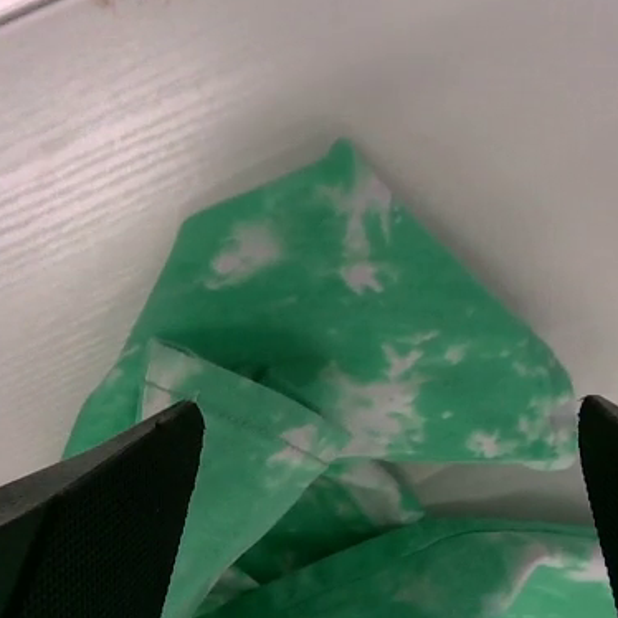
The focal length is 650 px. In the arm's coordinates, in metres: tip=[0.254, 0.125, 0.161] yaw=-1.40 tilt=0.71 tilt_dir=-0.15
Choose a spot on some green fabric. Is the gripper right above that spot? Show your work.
Green fabric: pixel (339, 352)
Where the gripper would land: (306, 314)
Error right in the image ≈ 0.012 m
Error up in the image ≈ -0.016 m
Image right, in the arm's axes = (cos(yaw), sin(yaw)) = (cos(-1.40), sin(-1.40)) = (0.170, -0.985)
Image up, in the arm's axes = (-sin(yaw), cos(yaw)) = (0.985, 0.170)
Move = error right × image right + error up × image up = 0.012 × (0.170, -0.985) + (-0.016) × (0.985, 0.170) = (-0.014, -0.015) m
Goal = tip + move = (0.254, 0.125) + (-0.014, -0.015) = (0.240, 0.110) m
Distance to move = √((-0.014)² + (-0.015)²) = 0.021 m
Lined up (within 0.02 m)? 0.021 ≥ 0.02, so no
